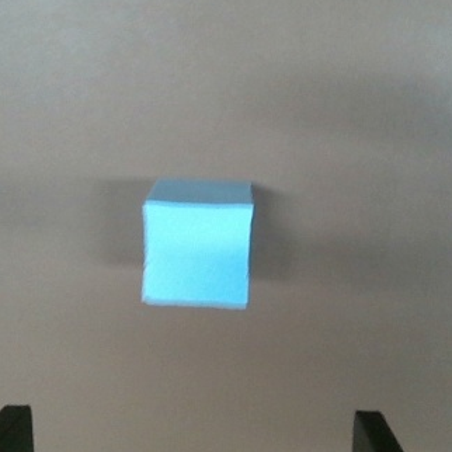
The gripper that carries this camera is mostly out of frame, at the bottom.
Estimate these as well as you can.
Question: Is the blue block still farther away than 100 millimetres along the line the tool tip is pointing? Reply YES or NO.
Answer: YES

